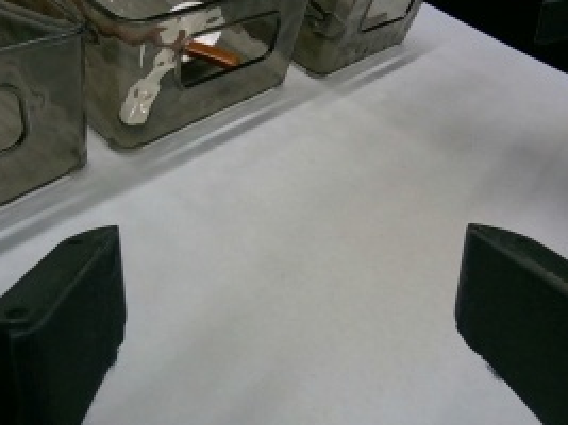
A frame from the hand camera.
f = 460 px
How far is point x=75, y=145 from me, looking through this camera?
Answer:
22cm.
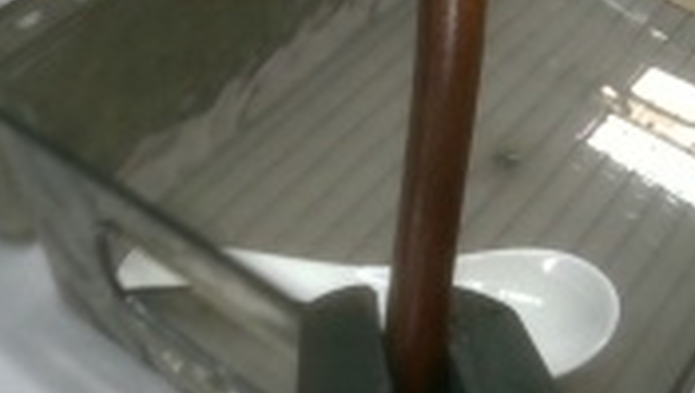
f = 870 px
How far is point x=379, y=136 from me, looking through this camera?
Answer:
29cm.
